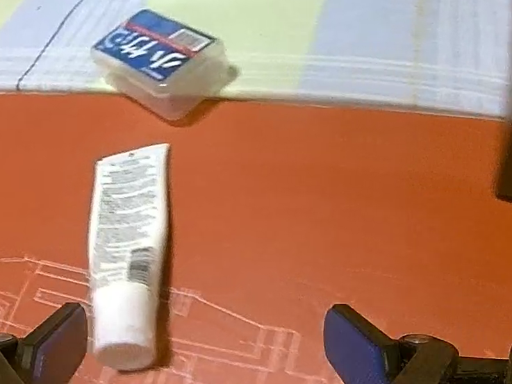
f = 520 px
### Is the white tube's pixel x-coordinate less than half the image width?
yes

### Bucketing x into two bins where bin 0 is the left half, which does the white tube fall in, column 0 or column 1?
column 0

